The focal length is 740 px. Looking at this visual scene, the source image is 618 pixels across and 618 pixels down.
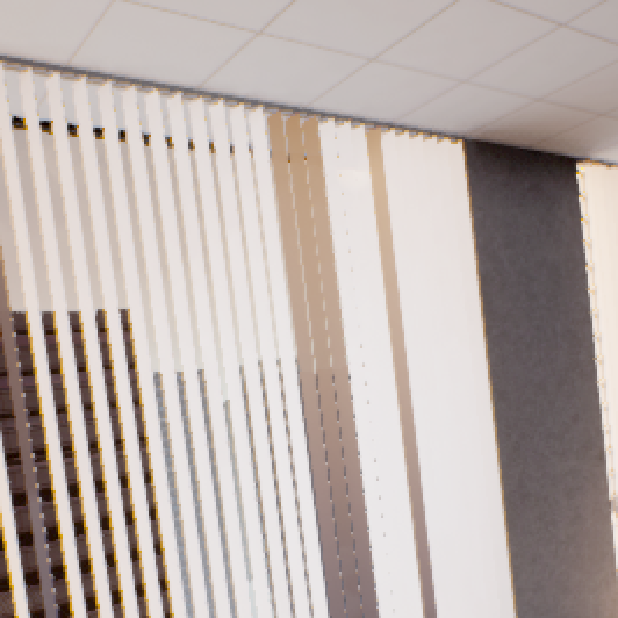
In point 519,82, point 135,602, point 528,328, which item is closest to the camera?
point 519,82

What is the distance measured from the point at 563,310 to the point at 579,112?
108cm

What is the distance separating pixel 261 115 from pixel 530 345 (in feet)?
6.14

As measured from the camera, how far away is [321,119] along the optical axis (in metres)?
3.51

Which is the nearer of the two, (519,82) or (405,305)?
(519,82)

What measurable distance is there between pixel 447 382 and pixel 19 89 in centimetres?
243

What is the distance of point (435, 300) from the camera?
418 centimetres

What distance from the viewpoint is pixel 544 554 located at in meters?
3.90

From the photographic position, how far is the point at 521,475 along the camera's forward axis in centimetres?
389

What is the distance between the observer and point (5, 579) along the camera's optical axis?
53.6 metres

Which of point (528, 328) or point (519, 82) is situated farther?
point (528, 328)

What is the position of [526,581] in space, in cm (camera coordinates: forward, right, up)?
(378, 119, -150)

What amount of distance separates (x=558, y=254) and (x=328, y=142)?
4.96ft

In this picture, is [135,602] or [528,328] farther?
[135,602]

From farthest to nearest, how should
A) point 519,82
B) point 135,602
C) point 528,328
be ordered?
point 135,602
point 528,328
point 519,82

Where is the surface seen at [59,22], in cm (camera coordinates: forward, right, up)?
(258, -76, 84)

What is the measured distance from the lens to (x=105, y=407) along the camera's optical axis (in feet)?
199

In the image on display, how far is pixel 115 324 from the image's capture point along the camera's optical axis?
62.5 meters

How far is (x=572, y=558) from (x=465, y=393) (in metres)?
1.18

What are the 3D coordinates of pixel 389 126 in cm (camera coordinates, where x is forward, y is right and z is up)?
(372, 40, 81)

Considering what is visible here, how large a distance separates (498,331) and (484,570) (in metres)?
1.31

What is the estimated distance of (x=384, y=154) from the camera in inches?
163

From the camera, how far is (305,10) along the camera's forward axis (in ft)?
8.73
